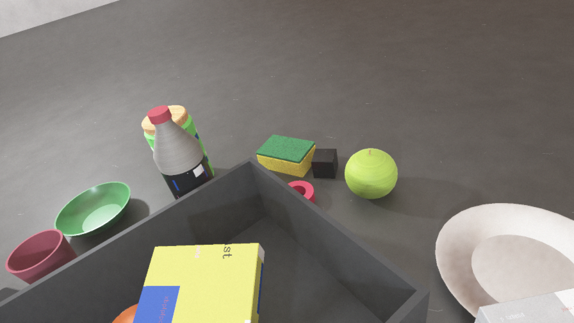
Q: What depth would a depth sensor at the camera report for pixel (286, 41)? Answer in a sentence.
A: It's roughly 1.275 m from the lens.
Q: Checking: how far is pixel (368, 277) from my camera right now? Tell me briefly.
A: Estimated at 0.356 m.
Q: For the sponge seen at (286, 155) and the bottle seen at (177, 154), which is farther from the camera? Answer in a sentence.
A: The sponge is the farther one.
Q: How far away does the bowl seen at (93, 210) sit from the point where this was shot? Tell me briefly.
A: About 0.656 m.
